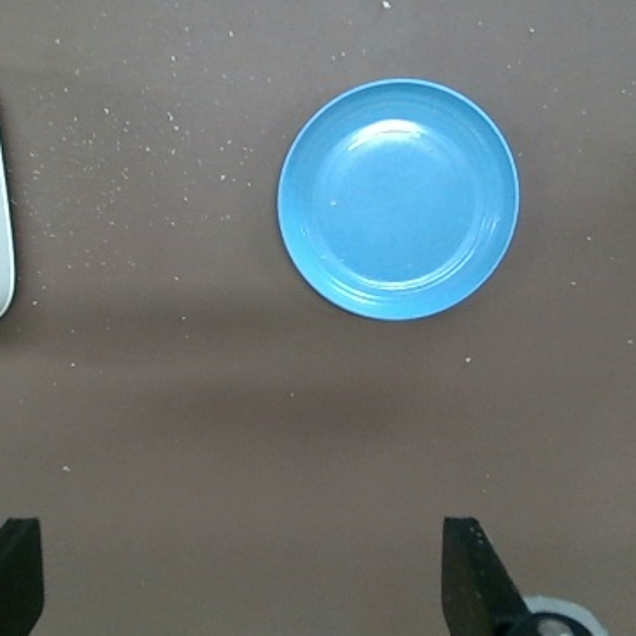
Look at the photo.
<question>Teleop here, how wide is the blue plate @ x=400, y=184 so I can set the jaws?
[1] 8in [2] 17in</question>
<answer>[1]</answer>
